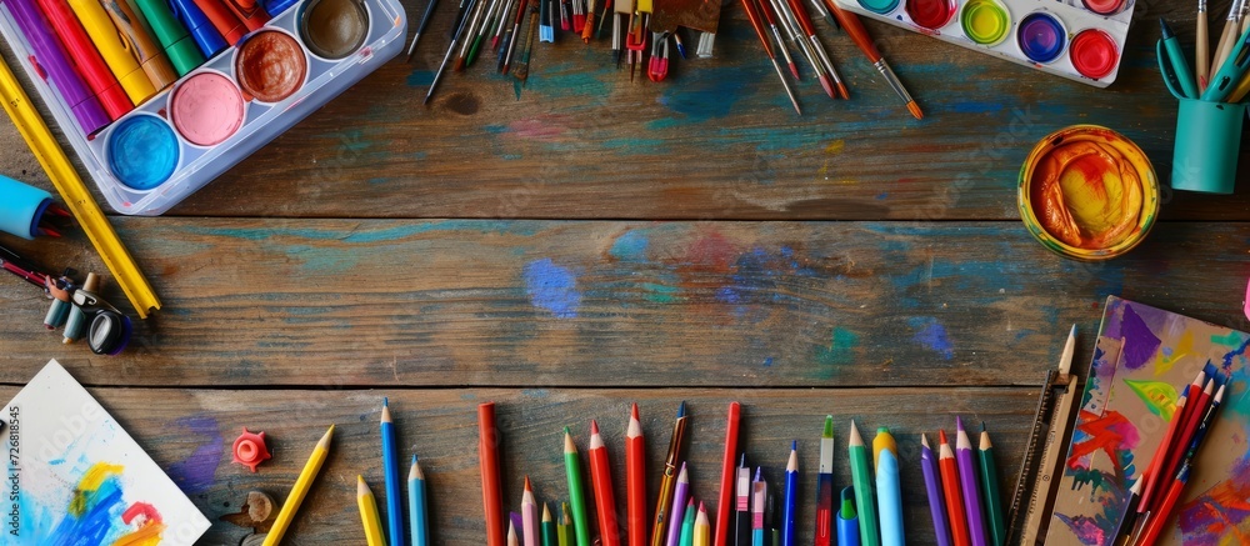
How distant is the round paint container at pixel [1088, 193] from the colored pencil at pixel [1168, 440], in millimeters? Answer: ~134 millimeters
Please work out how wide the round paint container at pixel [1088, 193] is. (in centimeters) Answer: ~7.0 centimeters
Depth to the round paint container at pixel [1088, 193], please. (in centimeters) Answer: ~56.2 centimeters
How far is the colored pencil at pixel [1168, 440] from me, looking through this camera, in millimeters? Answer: ~555 millimeters
